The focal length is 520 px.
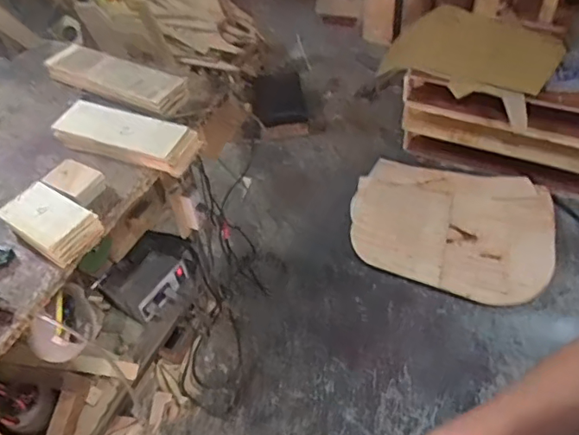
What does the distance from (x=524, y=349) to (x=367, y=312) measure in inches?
17.49

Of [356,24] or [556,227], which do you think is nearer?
[556,227]

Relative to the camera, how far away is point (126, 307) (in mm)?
1447

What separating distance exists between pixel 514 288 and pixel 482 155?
0.467m

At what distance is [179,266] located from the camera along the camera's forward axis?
147.4 centimetres

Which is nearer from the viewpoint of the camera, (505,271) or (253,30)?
(505,271)

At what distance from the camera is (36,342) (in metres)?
0.976

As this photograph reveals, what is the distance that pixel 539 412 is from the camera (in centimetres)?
43.6

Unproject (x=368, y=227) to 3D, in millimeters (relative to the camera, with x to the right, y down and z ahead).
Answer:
(264, 35, 1723)

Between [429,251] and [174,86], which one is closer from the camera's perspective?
[174,86]

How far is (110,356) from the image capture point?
4.444ft

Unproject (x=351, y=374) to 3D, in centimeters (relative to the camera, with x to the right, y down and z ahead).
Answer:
(17.8, 45.2, 148.5)

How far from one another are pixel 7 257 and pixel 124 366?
0.528 metres

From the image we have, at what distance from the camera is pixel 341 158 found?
6.714 ft

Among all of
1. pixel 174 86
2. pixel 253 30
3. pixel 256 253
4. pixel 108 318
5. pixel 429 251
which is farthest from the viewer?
pixel 253 30

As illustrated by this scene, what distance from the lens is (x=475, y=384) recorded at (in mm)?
1402

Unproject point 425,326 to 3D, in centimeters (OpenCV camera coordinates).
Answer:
(40.2, 32.1, 152.4)

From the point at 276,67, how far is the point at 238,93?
0.242m

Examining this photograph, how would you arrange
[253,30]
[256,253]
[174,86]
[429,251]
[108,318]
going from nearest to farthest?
1. [174,86]
2. [108,318]
3. [429,251]
4. [256,253]
5. [253,30]

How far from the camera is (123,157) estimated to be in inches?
42.16

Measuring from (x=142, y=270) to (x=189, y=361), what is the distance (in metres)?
0.332

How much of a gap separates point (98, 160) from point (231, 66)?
3.883ft

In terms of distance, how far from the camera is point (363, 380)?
4.815 feet
